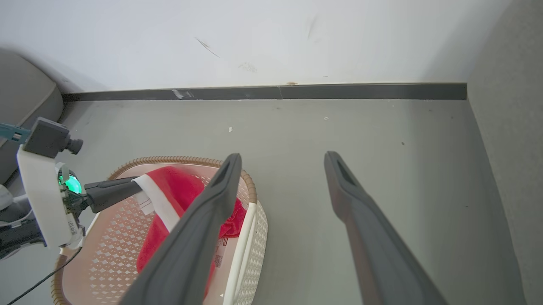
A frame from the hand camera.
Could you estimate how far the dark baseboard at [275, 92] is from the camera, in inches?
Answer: 20.6 inches
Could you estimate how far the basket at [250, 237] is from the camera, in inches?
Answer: 10.3 inches
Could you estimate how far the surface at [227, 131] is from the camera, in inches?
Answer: 23.7 inches
